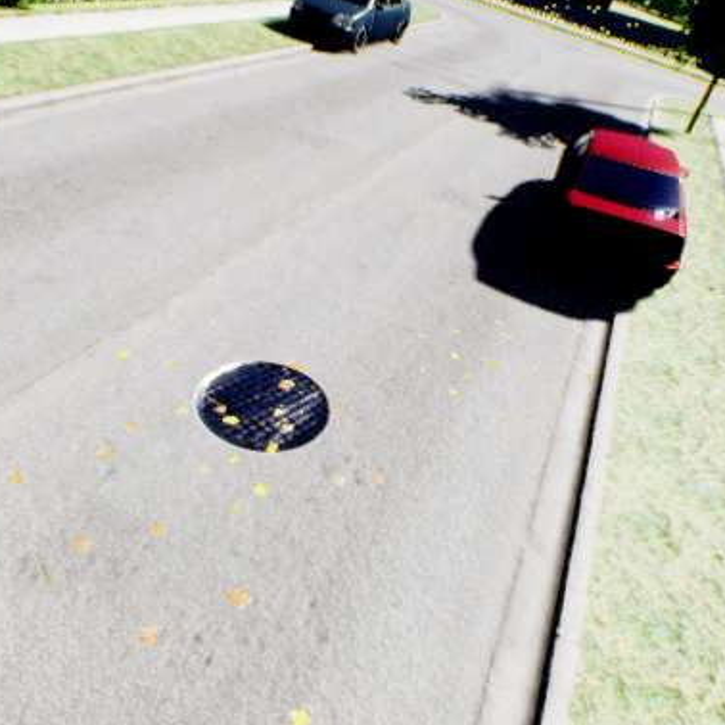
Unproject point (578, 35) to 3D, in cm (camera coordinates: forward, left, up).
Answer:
(3222, -1168, 1759)

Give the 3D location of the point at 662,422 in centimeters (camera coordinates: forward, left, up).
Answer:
(631, -320, -64)

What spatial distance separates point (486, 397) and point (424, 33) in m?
19.9

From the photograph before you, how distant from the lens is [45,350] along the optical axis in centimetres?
541

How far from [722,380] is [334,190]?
5957mm

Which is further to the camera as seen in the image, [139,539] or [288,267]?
[288,267]

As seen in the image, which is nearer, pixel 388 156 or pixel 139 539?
pixel 139 539

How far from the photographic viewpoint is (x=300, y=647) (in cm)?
385

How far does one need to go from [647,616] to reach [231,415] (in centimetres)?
360

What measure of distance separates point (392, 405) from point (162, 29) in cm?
1196

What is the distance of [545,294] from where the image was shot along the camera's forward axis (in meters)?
8.26

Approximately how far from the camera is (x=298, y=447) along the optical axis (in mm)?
5128

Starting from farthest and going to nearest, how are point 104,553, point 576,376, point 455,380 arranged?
point 576,376 → point 455,380 → point 104,553

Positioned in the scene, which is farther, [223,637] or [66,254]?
[66,254]

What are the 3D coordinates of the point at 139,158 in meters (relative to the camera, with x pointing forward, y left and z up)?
(8.71, 3.06, 2.83)

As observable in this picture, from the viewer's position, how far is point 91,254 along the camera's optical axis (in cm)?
666

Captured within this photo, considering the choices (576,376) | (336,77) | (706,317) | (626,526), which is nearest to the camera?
(626,526)

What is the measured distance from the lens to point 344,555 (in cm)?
442

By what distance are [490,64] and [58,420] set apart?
777 inches

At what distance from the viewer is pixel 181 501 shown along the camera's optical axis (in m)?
4.50

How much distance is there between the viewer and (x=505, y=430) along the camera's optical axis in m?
5.86

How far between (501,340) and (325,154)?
16.9 ft

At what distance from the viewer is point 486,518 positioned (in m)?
4.96
